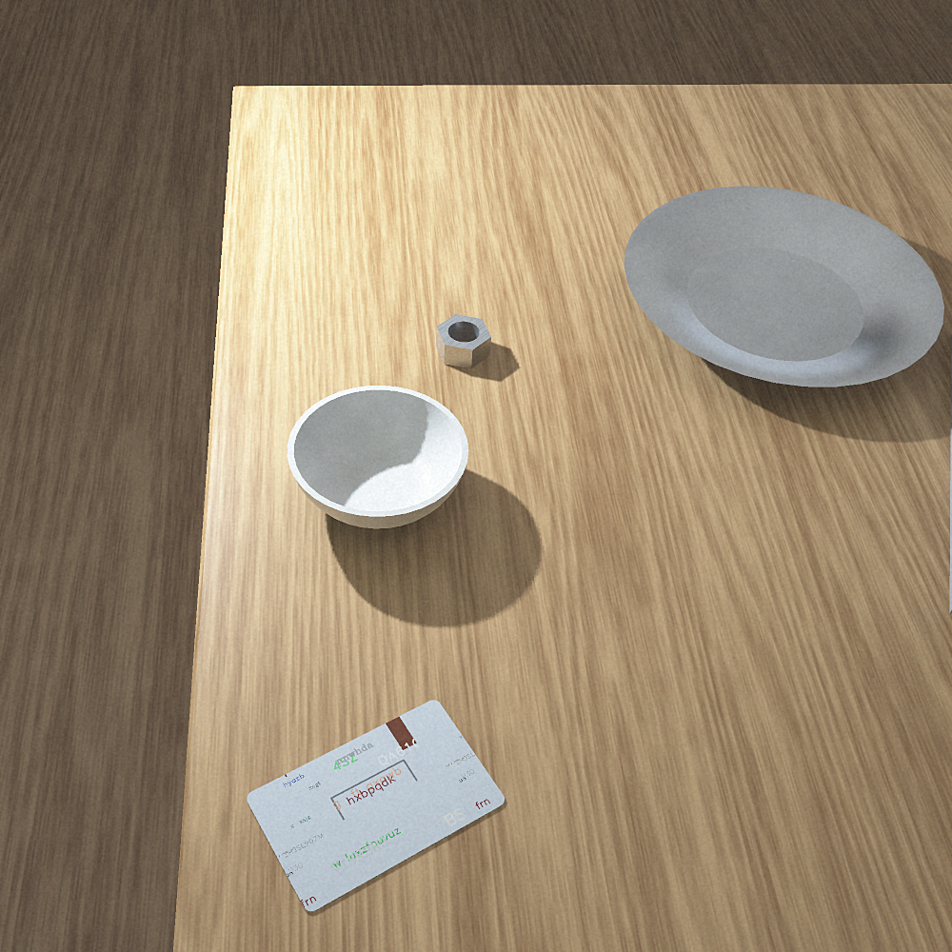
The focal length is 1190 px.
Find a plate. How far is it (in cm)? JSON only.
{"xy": [783, 287], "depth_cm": 68.1}
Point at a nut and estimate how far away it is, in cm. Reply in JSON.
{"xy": [463, 349], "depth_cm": 61.7}
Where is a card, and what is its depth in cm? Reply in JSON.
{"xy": [373, 803], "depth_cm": 45.6}
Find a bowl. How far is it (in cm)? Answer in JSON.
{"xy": [377, 455], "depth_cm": 57.5}
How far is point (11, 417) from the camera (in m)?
1.475
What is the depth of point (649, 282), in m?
0.659
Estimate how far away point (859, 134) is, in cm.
80.4
